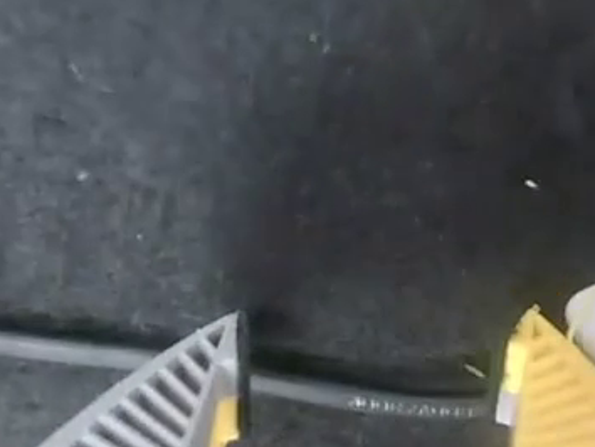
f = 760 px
Depth of pixel x=116, y=5 from the viewer? Report lengths in mm. Roughly is fine. -> 106
How far is pixel x=197, y=365 from pixel x=34, y=394? Report lengths in mm. Roughly is fine. -> 38
What's the depth to pixel x=294, y=306? Report lengths in mm. Roughly is fine. -> 126
Between pixel x=24, y=437 and pixel x=197, y=365, which is at greater depth? -> pixel x=24, y=437
Less than 54 millimetres between the lens and pixel x=163, y=131? -> no
I'm checking: pixel x=34, y=394 further than 60 millimetres from the camera? -> yes
How far into the scene is pixel x=355, y=192, counting from the camera? Report lengths in mm. Roughly is fine. -> 118
